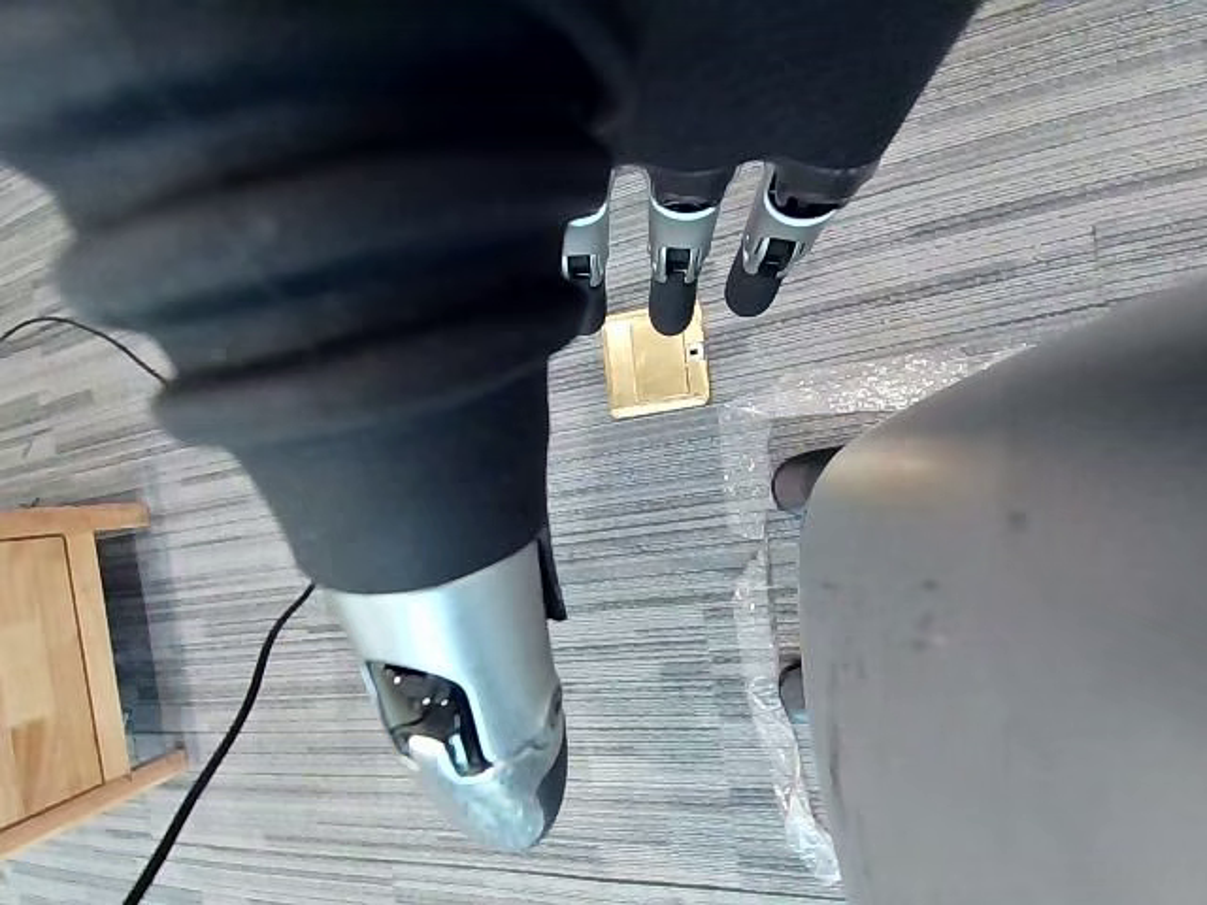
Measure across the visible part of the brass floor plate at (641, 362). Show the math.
True size ≈ 11.1 cm
Opposite edges: (603, 367), (706, 356)
Size in pixels = √((706 − 603)² + (367 − 356)²) = 104 px
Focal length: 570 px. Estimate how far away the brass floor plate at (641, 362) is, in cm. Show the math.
Depth = focal length × true size / size in pixels = 570 × 11.1 / 104 = 60.8 cm
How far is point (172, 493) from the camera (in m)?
0.833
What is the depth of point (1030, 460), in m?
0.092
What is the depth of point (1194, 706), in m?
0.068
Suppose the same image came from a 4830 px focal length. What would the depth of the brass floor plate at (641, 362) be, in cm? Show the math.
Depth = focal length × true size / size in pixels = 4830 × 11.1 / 104 = 515.5 cm
